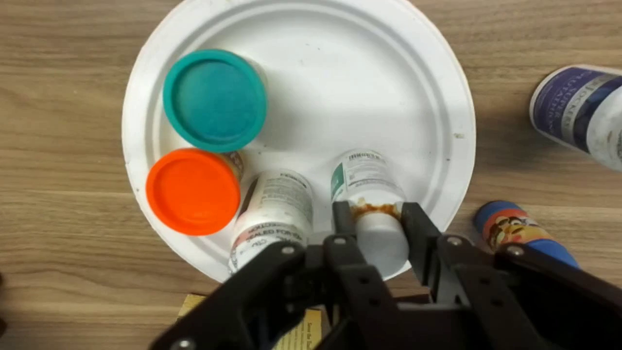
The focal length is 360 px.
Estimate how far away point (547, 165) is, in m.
0.241
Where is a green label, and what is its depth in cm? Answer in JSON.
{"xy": [364, 170], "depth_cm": 20.4}
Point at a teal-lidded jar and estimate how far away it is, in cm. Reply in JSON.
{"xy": [215, 100], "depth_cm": 17.7}
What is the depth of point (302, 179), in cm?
24.4
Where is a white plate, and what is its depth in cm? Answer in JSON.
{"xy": [339, 96], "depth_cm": 22.4}
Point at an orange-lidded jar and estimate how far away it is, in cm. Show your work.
Position in the image: (194, 192)
Edges: (147, 180), (239, 204)
Size in pixels = √((239 - 147)² + (204 - 180)²) = 95 px
Real size ≈ 5.1 cm
Distance = focal length × real size / size in pixels = 360 × 5.1 / 95 = 19.3 cm
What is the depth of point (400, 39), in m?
0.195
